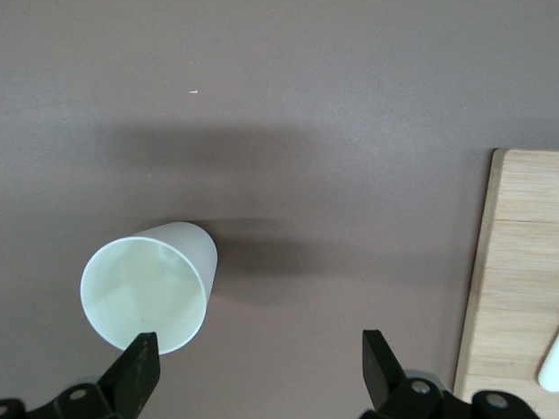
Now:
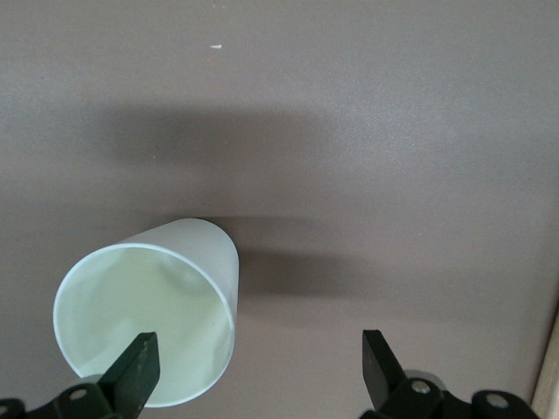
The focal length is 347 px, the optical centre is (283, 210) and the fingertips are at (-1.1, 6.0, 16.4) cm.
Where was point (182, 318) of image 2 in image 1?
[174, 297]
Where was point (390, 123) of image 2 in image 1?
[348, 136]
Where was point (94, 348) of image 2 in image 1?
[109, 316]
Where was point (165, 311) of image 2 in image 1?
[160, 290]
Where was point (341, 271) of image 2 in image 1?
[303, 254]
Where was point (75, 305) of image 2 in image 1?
[95, 285]
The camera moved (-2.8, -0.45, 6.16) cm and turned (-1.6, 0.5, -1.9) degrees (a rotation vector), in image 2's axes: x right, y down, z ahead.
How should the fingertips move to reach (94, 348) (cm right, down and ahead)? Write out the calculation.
In image 1: (109, 316)
Lens distortion: small
Without the rotation = (109, 316) rotated by (1.6, -0.5, 1.9) degrees = (103, 300)
Disparity in y = 300 - 348 = -48 px
Pixels from centre = 300 - 210 = 90 px
Depth = (focal length * move down - pixels from centre * move ahead) / disparity = (347 * (-0.45) - 90 * 6.16) / (-48) = (-156.15 - 554.4) / (-48) = -710.55 / (-48) = 14.8 cm
Right of the camera = (x - centre x) * depth / focal length = (94 - 283) * 14.8 / 347 = -8.1 cm
Down from the camera = (y - centre y) * depth / focal length = (348 - 210) * 14.8 / 347 = 5.9 cm
From the fingertips = (right, down, depth) - fingertips = (-8.1, 5.9, 14.8) - (-1.1, 6.0, 16.4) = (-7.0, -0.1, -1.6) cm
Between the fingers? no
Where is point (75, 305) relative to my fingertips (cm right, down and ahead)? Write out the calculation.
In image 1: (95, 285)
Lens distortion: small
Without the rotation = (95, 285) rotated by (1.6, -0.5, 1.9) degrees = (90, 269)
Disparity in y = 269 - 305 = -36 px
Pixels from centre = 269 - 210 = 59 px
Depth = (focal length * move down - pixels from centre * move ahead) / disparity = (347 * (-0.45) - 59 * 6.16) / (-36) = (-156.15 - 363.44) / (-36) = -519.59 / (-36) = 14.4 cm
Right of the camera = (x - centre x) * depth / focal length = (75 - 283) * 14.4 / 347 = -8.6 cm
Down from the camera = (y - centre y) * depth / focal length = (305 - 210) * 14.4 / 347 = 3.9 cm
From the fingertips = (right, down, depth) - fingertips = (-8.6, 3.9, 14.4) - (-1.1, 6.0, 16.4) = (-7.5, -2.1, -2.0) cm
Between the fingers? no
